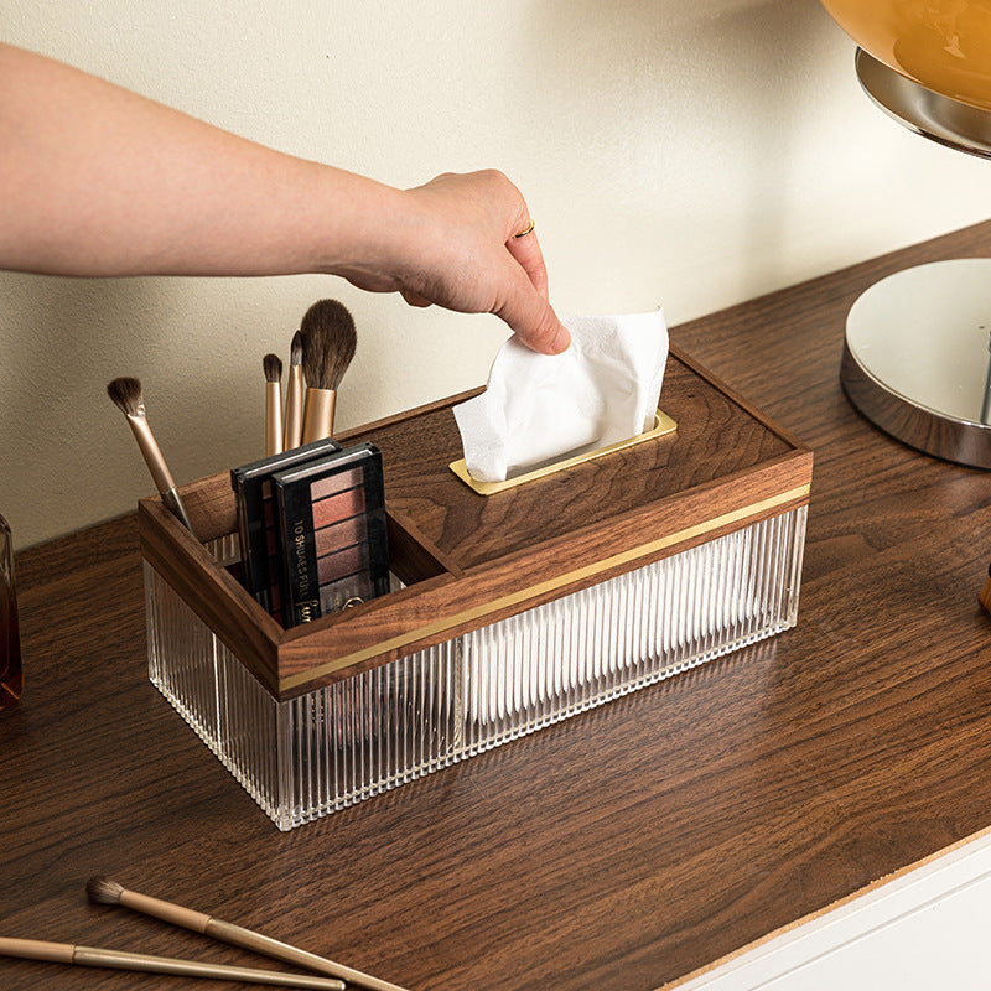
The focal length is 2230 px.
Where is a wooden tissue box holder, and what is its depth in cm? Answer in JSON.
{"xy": [481, 601], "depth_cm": 98.9}
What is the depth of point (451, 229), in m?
0.977
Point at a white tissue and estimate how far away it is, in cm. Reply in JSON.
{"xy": [565, 397], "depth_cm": 106.0}
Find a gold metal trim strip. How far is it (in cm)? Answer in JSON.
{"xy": [543, 587], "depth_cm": 100.5}
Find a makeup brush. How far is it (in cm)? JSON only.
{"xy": [148, 444], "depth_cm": 101.3}
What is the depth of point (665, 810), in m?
1.020
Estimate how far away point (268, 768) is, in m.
0.997
